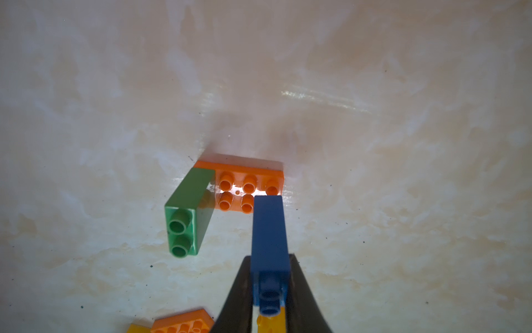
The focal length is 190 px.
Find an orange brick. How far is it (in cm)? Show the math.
Location: (242, 183)
Edges: (234, 210), (239, 166)
Size in pixels = √((239 − 234)² + (210 − 166)²) = 44 px
Actual size ≈ 3.3 cm
Depth = focal length × actual size ÷ size in pixels = 190 × 3.3 ÷ 44 = 14.2 cm
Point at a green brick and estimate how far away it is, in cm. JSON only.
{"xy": [189, 207], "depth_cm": 9.4}
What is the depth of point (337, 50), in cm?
11.2
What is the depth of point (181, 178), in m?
0.14
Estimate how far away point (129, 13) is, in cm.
10.3
